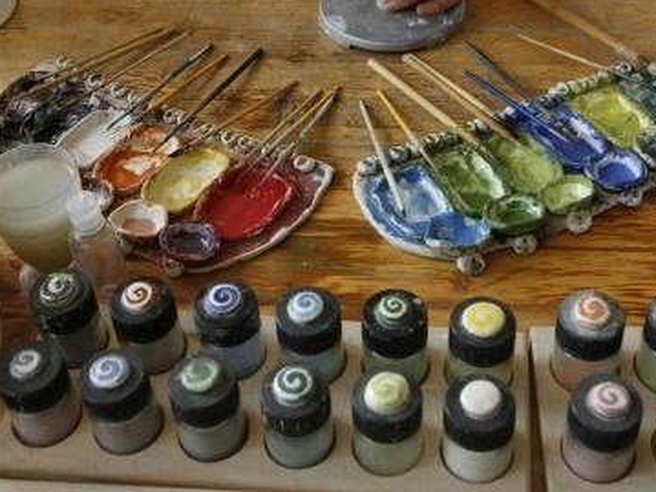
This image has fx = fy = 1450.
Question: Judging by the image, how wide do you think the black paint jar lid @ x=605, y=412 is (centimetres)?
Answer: approximately 5.0cm

